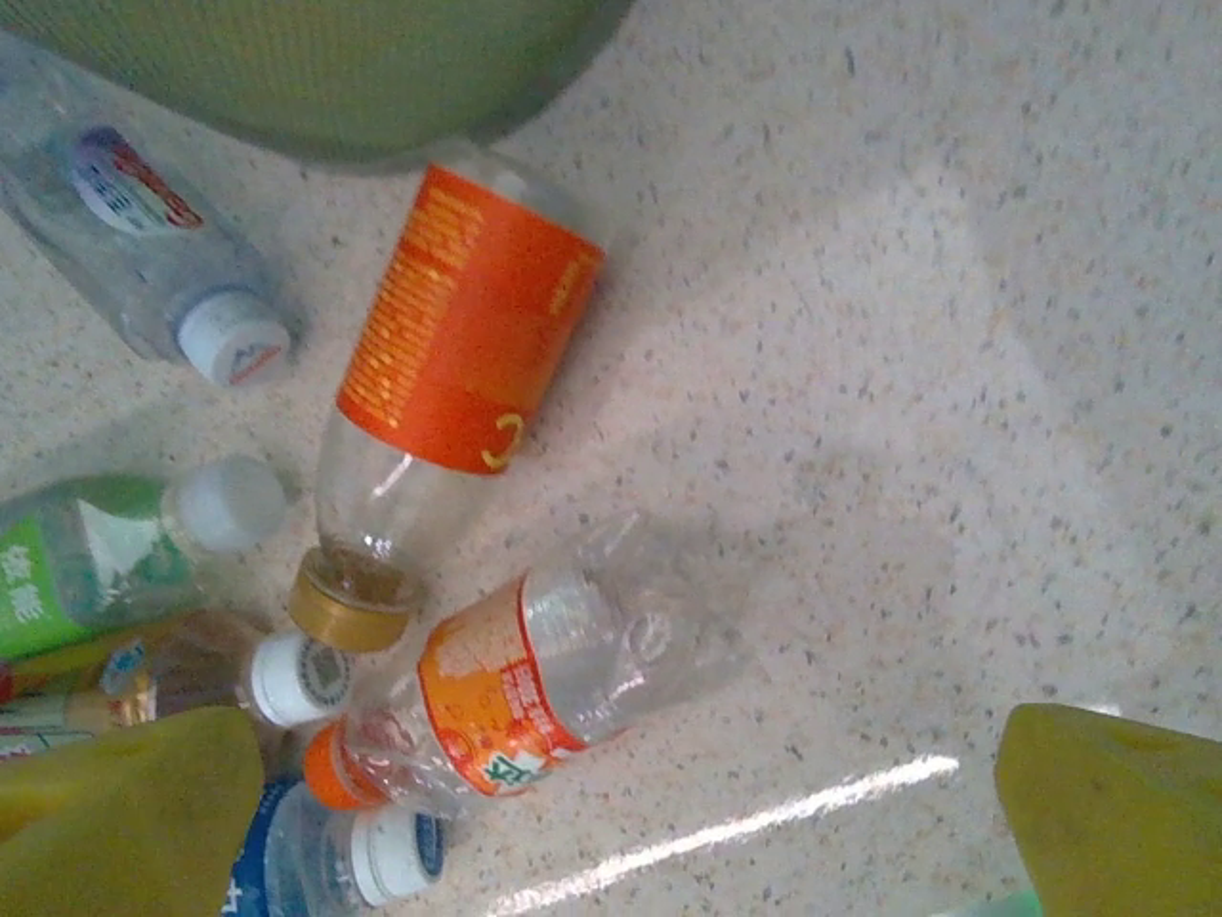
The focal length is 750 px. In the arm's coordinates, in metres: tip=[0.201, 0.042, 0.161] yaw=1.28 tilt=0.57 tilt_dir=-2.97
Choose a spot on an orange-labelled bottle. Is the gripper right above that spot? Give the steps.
Orange-labelled bottle: pixel (468, 316)
Spot straight below the gripper: (754, 592)
Gap right in the picture ≈ -0.069 m
Gap up in the picture ≈ 0.080 m
Picture right, in the arm's axes = (cos(yaw), sin(yaw)) = (cos(1.28), sin(1.28)) = (0.287, 0.958)
Picture up, in the arm's axes = (-sin(yaw), cos(yaw)) = (-0.958, 0.287)
Move = gap right × picture right + gap up × picture up = -0.069 × (0.287, 0.958) + 0.080 × (-0.958, 0.287) = (-0.096, -0.043) m
Goal = tip + move = (0.201, 0.042) + (-0.096, -0.043) = (0.105, -0.001) m
Length of the move = √((-0.096)² + (-0.043)²) = 0.105 m
Lined up (within 0.02 m)? 0.105 ≥ 0.02, so no
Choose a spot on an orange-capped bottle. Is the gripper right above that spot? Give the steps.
Orange-capped bottle: pixel (518, 698)
Spot straight below the gripper: (754, 592)
Gap right in the picture ≈ -0.057 m
Gap up in the picture ≈ -0.023 m
Picture right, in the arm's axes = (cos(yaw), sin(yaw)) = (cos(1.28), sin(1.28)) = (0.287, 0.958)
Picture up, in the arm's axes = (-sin(yaw), cos(yaw)) = (-0.958, 0.287)
Move = gap right × picture right + gap up × picture up = -0.057 × (0.287, 0.958) + (-0.023) × (-0.958, 0.287) = (0.006, -0.061) m
Goal = tip + move = (0.201, 0.042) + (0.006, -0.061) = (0.207, -0.019) m
Length of the move = √(0.006² + (-0.061)²) = 0.061 m
Lined up (within 0.02 m)? 0.061 ≥ 0.02, so no
